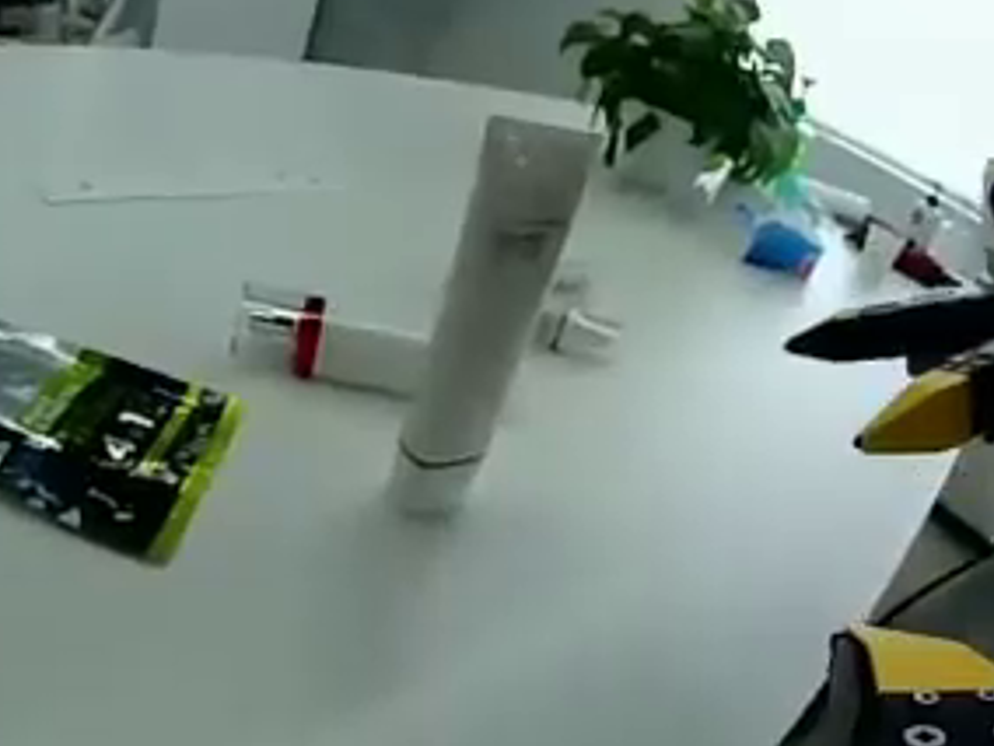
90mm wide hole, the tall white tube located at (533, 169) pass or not yes
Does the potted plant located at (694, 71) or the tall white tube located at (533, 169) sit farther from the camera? potted plant
